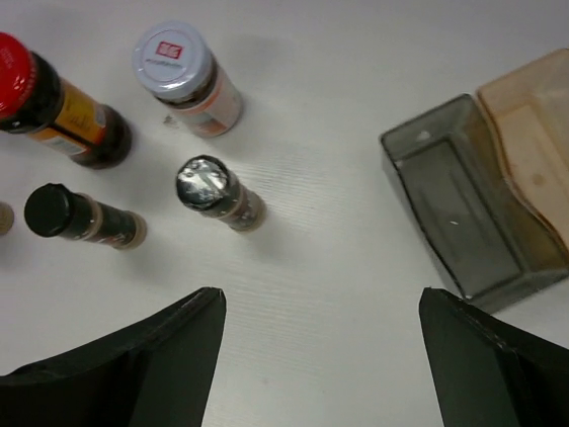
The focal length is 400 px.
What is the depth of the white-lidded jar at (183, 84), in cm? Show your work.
True size ≈ 5.6 cm
Endpoints: (164, 104), (213, 55)
Apparent size = √((213 − 164)² + (104 − 55)²) = 69 px
Distance from the camera = focal length × true size / apparent size = 400 × 5.6 / 69 = 32.5 cm
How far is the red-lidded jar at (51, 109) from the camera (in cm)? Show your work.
True size ≈ 5.3 cm
Endpoints: (31, 137), (70, 84)
Apparent size = √((70 − 31)² + (137 − 84)²) = 66 px
Distance from the camera = focal length × true size / apparent size = 400 × 5.3 / 66 = 32.1 cm
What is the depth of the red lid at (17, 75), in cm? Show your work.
True size ≈ 4.9 cm
Endpoints: (17, 40), (17, 109)
Apparent size = 109 − 40 = 69 px
Distance from the camera = focal length × true size / apparent size = 400 × 4.9 / 69 = 28.4 cm
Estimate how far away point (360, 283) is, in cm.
36.2
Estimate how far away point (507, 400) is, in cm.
7.9
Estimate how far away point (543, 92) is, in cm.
35.0
